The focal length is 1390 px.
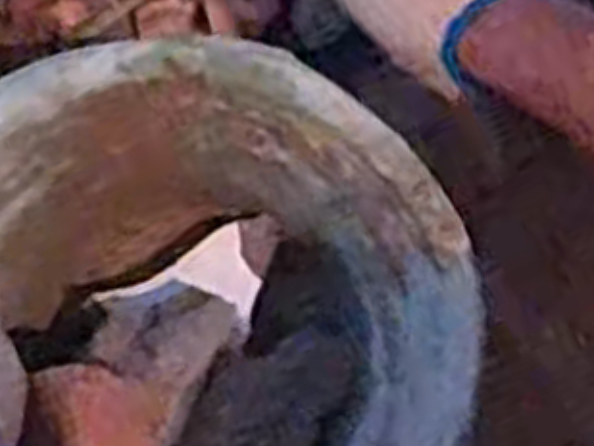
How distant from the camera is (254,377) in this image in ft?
2.323

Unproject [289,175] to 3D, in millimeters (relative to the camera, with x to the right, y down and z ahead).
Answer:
(-4, -23, 691)

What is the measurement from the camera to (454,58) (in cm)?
58.0

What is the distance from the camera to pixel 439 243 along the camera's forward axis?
0.634 meters

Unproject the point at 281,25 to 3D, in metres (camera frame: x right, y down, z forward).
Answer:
(-0.009, -0.112, 0.797)

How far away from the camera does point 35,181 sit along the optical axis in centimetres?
66.5

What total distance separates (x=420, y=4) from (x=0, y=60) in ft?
0.927

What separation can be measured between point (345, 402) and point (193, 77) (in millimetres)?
194

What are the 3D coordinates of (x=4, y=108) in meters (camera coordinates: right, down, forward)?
(-0.131, -0.051, 0.623)

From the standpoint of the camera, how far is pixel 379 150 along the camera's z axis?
633mm

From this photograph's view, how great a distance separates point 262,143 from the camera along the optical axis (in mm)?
673

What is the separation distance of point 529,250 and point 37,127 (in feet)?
1.043

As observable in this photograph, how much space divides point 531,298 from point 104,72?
0.310 metres

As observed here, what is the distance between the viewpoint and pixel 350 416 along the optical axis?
0.718 meters

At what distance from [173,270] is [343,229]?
0.094 meters

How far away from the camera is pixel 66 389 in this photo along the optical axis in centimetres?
61.1

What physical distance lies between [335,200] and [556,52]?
172 millimetres

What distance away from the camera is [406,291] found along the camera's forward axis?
0.673 m
